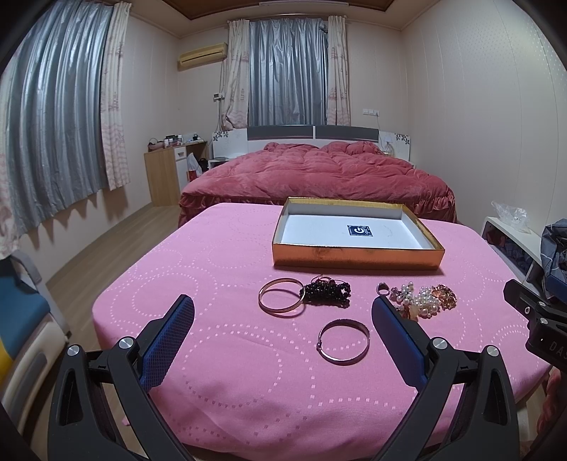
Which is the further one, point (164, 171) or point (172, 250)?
point (164, 171)

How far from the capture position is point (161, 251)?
381mm

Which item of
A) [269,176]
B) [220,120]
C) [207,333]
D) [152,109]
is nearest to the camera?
[207,333]

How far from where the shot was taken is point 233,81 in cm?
237.6

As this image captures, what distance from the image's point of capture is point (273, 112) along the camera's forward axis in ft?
8.710

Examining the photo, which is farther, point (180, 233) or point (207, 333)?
point (180, 233)

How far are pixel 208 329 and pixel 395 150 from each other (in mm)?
3136

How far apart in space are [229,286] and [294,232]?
0.625ft

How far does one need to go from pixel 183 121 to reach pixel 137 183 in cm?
133.9

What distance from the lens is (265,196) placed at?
1.101 m

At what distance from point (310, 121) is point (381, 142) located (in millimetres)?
997

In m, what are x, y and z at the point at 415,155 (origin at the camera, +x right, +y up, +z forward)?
(1.767, 1.096, 2.355)

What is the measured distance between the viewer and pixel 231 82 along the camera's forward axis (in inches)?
93.49

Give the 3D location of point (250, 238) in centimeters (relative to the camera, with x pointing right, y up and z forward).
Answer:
(-6.4, -0.1, 42.6)

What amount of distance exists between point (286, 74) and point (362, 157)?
176.1 cm

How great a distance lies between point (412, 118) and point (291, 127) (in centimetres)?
171.5

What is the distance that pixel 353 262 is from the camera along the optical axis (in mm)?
317

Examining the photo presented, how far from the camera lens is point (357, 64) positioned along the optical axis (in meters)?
2.174

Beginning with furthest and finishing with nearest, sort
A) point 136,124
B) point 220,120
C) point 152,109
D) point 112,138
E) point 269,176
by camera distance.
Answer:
1. point 220,120
2. point 152,109
3. point 136,124
4. point 112,138
5. point 269,176

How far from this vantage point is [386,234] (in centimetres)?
41.7

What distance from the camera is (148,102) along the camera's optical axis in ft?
6.808

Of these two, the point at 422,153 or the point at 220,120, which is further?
the point at 220,120

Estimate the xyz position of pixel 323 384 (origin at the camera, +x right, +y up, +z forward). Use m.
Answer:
(0.037, -0.135, 0.165)
